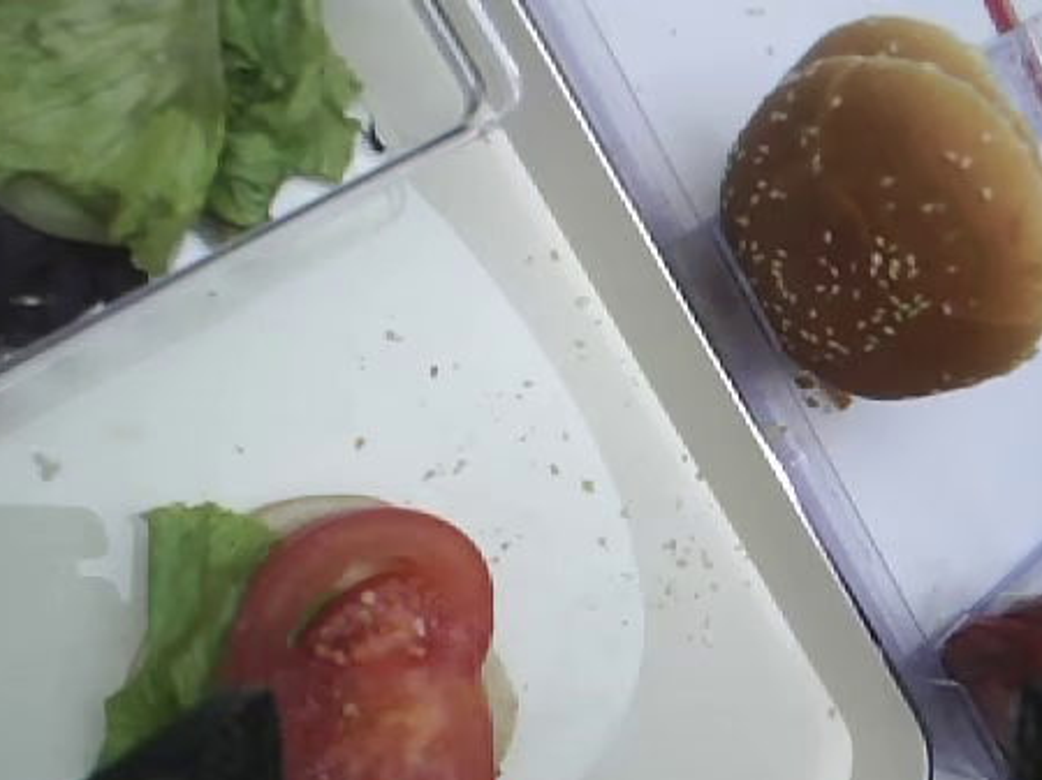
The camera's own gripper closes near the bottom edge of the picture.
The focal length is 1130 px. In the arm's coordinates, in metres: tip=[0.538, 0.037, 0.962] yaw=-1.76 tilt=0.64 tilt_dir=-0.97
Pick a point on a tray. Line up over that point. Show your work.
Tray: pixel (714, 776)
Spot straight below the gripper: (330, 667)
Gap right in the image ≈ 0.114 m
Gap up in the image ≈ -0.038 m
Image right, in the arm's axes = (cos(yaw), sin(yaw)) = (cos(-1.76), sin(-1.76)) = (-0.188, -0.982)
Image up, in the arm's axes = (-sin(yaw), cos(yaw)) = (0.982, -0.188)
Move = gap right · image right + gap up · image up = 0.114 · (-0.188, -0.982) + (-0.038) · (0.982, -0.188) = (-0.059, -0.105) m
Goal = tip + move = (0.538, 0.037) + (-0.059, -0.105) = (0.479, -0.068) m
Distance to move = √((-0.059)² + (-0.105)²) = 0.120 m
Lined up before the move (within 0.02 m)? 0.120 ≥ 0.02, so no
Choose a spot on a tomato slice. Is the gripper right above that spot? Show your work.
Tomato slice: pixel (390, 746)
Spot straight below the gripper: (330, 667)
Gap right in the image ≈ 0.013 m
Gap up in the image ≈ -0.018 m
Image right, in the arm's axes = (cos(yaw), sin(yaw)) = (cos(-1.76), sin(-1.76)) = (-0.188, -0.982)
Image up, in the arm's axes = (-sin(yaw), cos(yaw)) = (0.982, -0.188)
Move = gap right · image right + gap up · image up = 0.013 · (-0.188, -0.982) + (-0.018) · (0.982, -0.188) = (-0.020, -0.009) m
Goal = tip + move = (0.538, 0.037) + (-0.020, -0.009) = (0.518, 0.028) m
Distance to move = √((-0.020)² + (-0.009)²) = 0.022 m
Lined up (within 0.02 m)? 0.022 ≥ 0.02, so no
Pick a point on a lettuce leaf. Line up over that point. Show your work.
Lettuce leaf: pixel (209, 549)
Spot straight below the gripper: (330, 667)
Gap right in the image ≈ -0.025 m
Gap up in the image ≈ 0.026 m
Image right, in the arm's axes = (cos(yaw), sin(yaw)) = (cos(-1.76), sin(-1.76)) = (-0.188, -0.982)
Image up, in the arm's axes = (-sin(yaw), cos(yaw)) = (0.982, -0.188)
Move = gap right · image right + gap up · image up = -0.025 · (-0.188, -0.982) + 0.026 · (0.982, -0.188) = (0.030, 0.020) m
Goal = tip + move = (0.538, 0.037) + (0.030, 0.020) = (0.568, 0.057) m
Distance to move = √(0.030² + 0.020²) = 0.036 m
Lined up before the move (within 0.02 m)? 0.036 ≥ 0.02, so no
